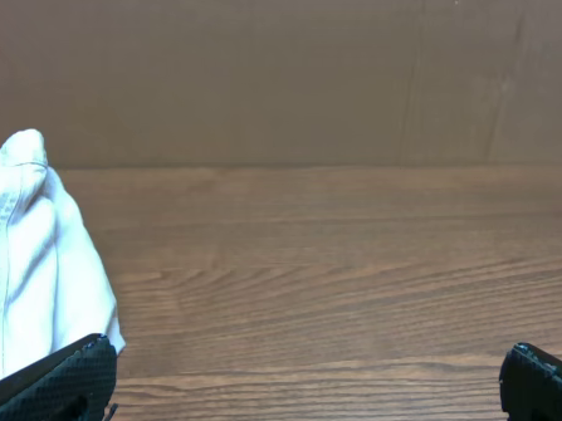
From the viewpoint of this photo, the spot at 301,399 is 276 millimeters away.
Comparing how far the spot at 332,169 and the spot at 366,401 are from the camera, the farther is the spot at 332,169.
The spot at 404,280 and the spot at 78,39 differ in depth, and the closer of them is the spot at 404,280.
